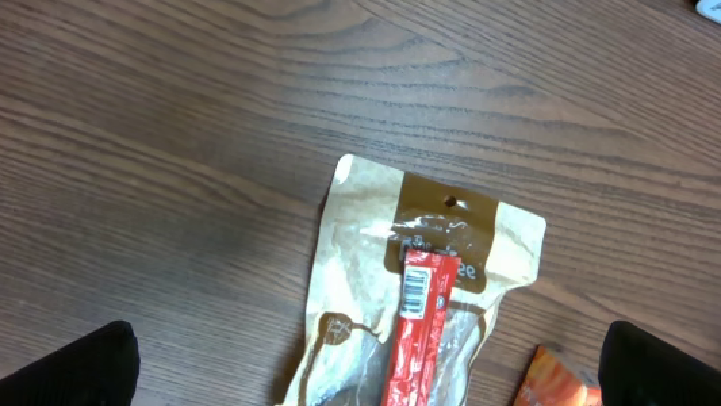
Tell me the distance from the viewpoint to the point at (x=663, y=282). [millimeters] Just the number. 340
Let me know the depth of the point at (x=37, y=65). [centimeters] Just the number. 24.2
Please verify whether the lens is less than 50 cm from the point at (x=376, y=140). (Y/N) Y
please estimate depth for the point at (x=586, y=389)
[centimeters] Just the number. 28.3
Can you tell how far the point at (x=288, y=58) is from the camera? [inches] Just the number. 10.4
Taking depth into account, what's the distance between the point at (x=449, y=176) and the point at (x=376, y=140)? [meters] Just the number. 0.056
